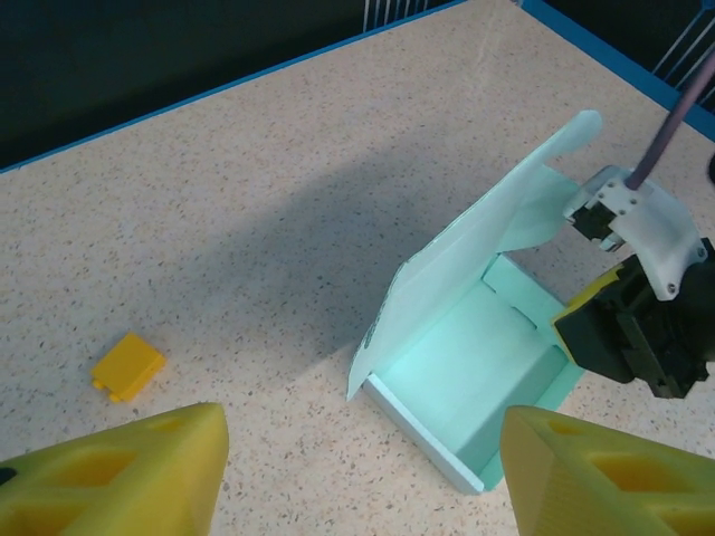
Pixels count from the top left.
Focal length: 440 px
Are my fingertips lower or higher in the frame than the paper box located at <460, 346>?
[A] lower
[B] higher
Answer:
A
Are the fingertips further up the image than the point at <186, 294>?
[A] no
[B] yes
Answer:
A
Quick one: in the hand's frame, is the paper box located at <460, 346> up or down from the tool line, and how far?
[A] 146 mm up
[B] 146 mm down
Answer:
B
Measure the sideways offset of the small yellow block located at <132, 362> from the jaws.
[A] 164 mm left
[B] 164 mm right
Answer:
A
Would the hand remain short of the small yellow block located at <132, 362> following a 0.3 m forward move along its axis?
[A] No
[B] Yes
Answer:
A
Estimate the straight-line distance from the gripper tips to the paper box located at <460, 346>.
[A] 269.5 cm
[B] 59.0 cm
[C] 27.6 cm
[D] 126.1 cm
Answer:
C
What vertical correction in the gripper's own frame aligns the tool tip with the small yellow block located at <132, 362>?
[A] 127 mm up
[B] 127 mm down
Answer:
B
